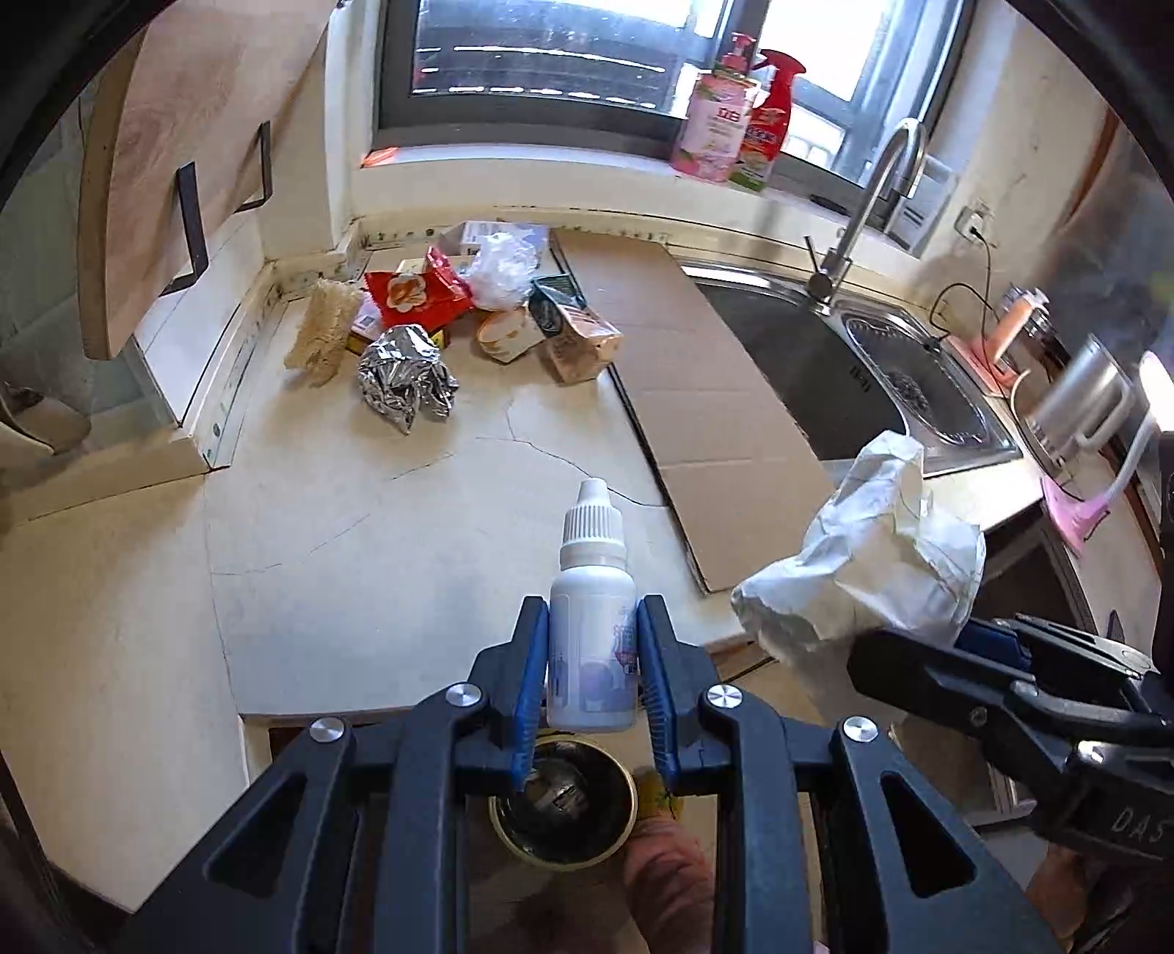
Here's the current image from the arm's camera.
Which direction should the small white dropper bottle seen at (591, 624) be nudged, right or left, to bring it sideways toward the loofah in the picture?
left
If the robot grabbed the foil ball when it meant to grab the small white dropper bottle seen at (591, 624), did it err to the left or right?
left
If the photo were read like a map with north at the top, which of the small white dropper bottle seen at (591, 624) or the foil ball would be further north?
the foil ball
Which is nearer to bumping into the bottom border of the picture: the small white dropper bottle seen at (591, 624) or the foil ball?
the small white dropper bottle
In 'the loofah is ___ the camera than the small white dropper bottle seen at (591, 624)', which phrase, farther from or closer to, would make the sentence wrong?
closer to
